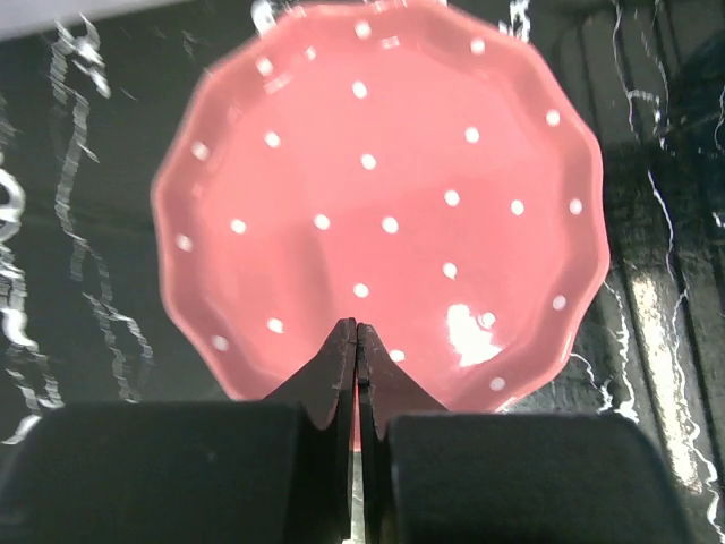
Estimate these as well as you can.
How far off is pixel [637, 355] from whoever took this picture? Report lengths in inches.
8.5 inches

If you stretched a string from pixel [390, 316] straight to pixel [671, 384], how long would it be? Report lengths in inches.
5.7 inches

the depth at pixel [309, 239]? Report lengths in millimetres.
205 millimetres

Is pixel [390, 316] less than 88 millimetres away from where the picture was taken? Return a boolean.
False

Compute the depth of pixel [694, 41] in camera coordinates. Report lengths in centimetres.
21.0 centimetres

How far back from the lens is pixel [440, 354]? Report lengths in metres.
0.206 metres

